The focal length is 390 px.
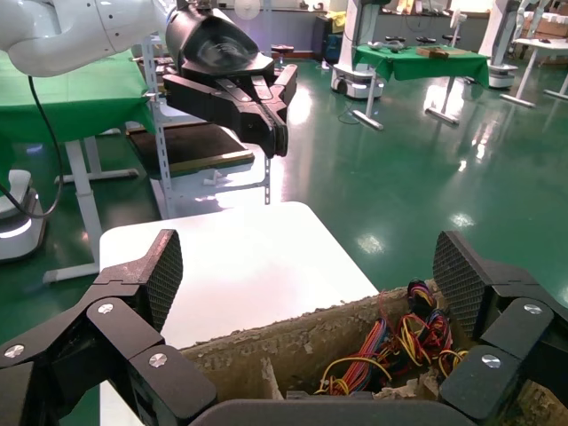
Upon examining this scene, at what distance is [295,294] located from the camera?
0.844 meters

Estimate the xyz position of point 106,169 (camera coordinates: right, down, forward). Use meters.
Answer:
(-1.156, -0.286, 2.519)

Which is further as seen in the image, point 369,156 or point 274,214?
point 369,156

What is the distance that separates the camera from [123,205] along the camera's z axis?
2.189m

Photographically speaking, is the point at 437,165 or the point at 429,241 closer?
the point at 429,241

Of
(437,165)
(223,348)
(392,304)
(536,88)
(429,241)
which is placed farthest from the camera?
(536,88)

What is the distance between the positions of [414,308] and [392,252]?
1.641m

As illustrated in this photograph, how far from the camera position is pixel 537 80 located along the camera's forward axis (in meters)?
5.408

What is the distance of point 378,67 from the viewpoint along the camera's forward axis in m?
3.213

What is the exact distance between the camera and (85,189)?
1491 millimetres

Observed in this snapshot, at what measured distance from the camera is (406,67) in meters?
3.149

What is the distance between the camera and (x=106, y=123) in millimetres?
1298

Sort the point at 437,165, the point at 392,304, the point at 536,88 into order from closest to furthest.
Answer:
the point at 392,304 → the point at 437,165 → the point at 536,88

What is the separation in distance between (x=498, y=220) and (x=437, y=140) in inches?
48.08

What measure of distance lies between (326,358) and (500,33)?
5622 millimetres

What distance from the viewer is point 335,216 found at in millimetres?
2316

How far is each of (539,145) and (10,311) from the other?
157.54 inches

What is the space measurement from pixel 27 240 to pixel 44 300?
31.7cm

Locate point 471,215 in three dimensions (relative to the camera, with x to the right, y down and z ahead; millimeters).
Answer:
(1172, 15, 2413)

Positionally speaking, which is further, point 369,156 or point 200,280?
point 369,156

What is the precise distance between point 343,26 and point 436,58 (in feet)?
8.052

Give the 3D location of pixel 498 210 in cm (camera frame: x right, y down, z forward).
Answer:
(138.1, -1.3, 248.8)

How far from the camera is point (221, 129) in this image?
216.6cm
